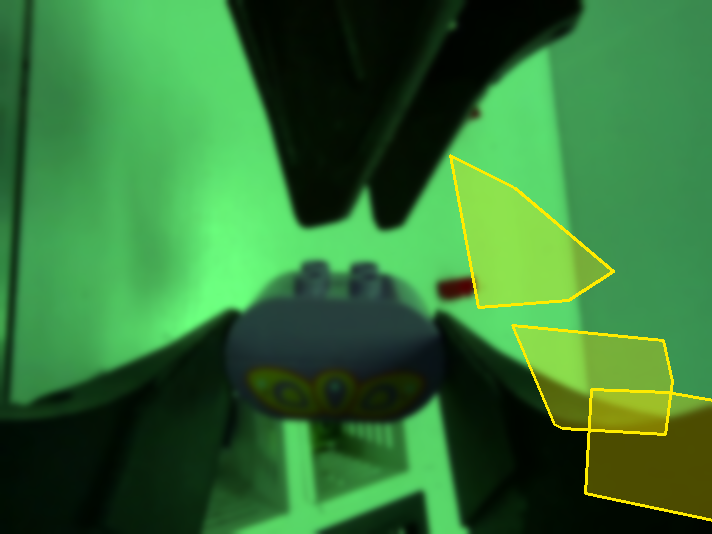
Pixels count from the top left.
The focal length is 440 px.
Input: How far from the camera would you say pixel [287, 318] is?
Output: 11.8 centimetres
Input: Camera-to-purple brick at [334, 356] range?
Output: 12.0 centimetres
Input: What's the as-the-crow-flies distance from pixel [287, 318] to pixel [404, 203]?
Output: 9.3 centimetres
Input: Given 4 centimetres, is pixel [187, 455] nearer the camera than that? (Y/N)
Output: N
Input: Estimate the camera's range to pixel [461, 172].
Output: 57.3 centimetres
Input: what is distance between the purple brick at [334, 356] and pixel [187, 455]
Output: 4.3 centimetres
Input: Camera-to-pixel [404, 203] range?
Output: 19.1 centimetres
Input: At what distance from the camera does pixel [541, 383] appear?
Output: 8.8 centimetres
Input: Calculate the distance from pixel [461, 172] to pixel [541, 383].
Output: 51.8 centimetres
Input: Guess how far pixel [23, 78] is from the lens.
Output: 32.3 centimetres
